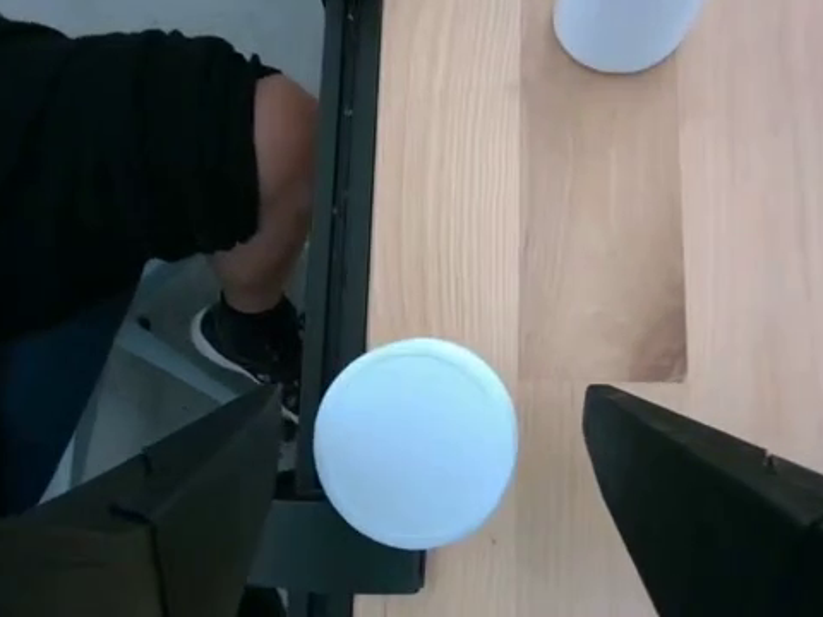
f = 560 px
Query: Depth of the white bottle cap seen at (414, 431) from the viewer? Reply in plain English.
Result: 9.7 cm, roughly.
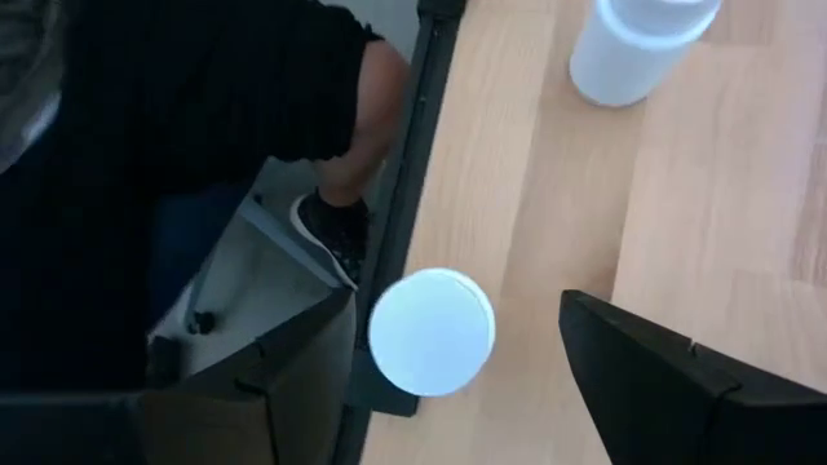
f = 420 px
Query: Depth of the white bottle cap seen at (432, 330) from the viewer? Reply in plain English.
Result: 12.1 cm, roughly.
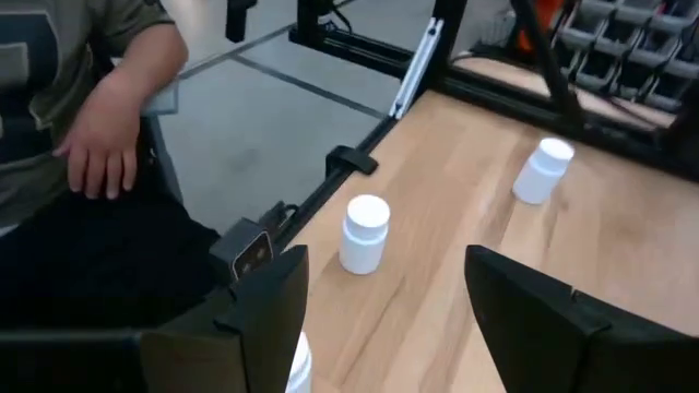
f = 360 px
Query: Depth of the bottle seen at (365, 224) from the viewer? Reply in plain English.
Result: 28.2 cm, roughly.
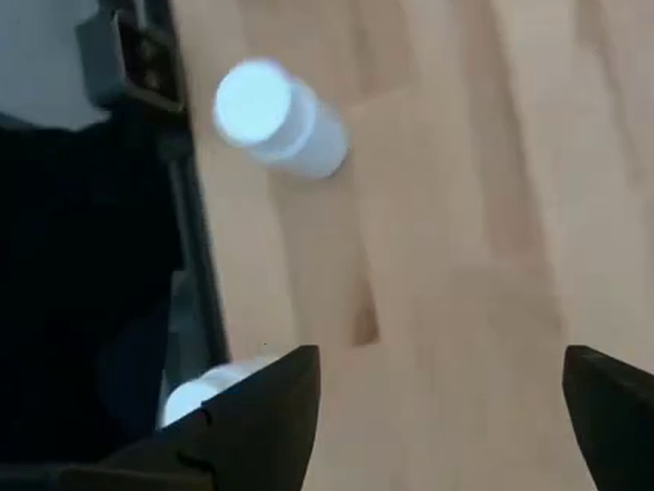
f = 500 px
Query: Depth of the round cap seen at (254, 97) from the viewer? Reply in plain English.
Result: 20.3 cm, roughly.
